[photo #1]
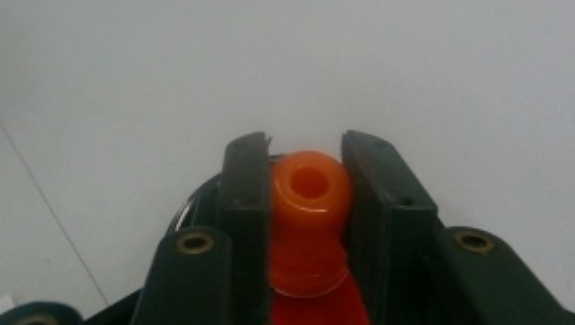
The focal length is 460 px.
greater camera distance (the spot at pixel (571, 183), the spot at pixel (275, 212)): the spot at pixel (571, 183)
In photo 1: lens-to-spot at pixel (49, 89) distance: 17.6 cm
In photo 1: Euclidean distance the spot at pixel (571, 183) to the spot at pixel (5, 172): 18.6 cm
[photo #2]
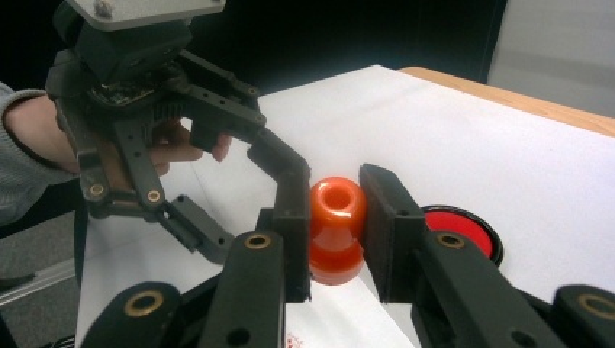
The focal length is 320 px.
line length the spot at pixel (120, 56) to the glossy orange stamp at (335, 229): 12.2 cm
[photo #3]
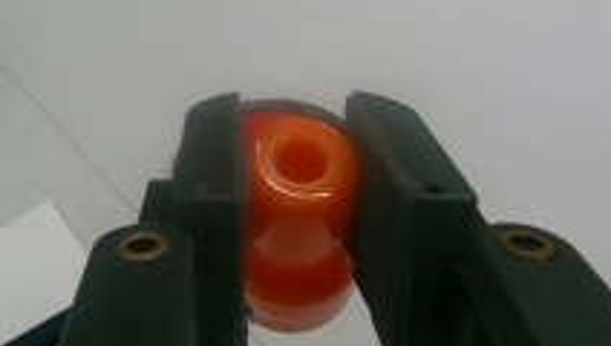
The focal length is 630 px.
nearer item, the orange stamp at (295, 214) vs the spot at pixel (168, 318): the spot at pixel (168, 318)
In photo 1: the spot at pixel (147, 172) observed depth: 15.2 cm
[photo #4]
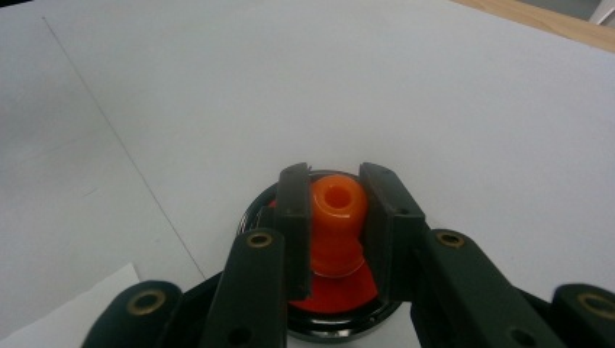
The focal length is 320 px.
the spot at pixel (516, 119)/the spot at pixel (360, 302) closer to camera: the spot at pixel (360, 302)
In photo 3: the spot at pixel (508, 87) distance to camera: 26.9 cm
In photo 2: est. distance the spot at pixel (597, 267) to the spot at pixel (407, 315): 13.2 cm
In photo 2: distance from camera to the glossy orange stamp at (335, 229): 8.2 cm
